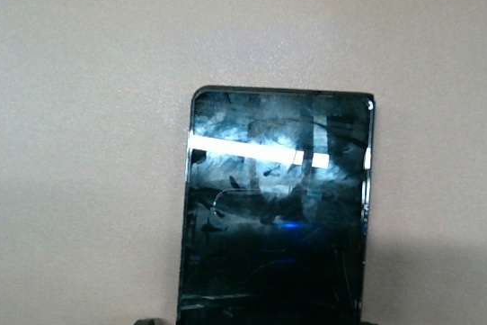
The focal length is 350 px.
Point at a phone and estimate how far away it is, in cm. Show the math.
Pixel: (278, 168)
Edge pixels: (182, 250), (363, 261)
Size in pixels = sqrt((363 - 182)^2 + (261 - 250)^2) = 181 px
True size ≈ 7.1 cm
Depth = focal length * true size / size in pixels = 350 * 7.1 / 181 = 13.7 cm
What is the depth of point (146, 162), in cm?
14.8
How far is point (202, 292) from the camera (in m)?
0.137
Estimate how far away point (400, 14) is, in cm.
14.2
